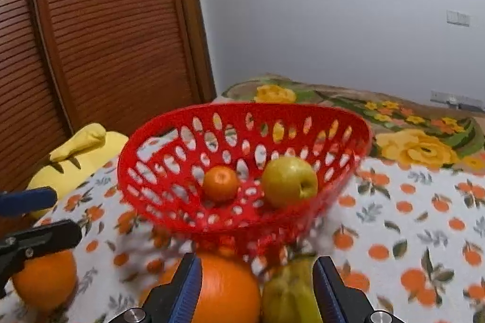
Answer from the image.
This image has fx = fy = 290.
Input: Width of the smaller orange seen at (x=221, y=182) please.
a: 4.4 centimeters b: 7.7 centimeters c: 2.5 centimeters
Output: a
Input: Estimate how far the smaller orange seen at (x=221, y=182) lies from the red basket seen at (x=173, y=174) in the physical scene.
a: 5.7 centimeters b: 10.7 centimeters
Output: a
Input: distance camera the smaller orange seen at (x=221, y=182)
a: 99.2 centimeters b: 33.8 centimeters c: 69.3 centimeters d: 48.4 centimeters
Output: b
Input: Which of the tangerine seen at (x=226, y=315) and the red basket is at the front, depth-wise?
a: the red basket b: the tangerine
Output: b
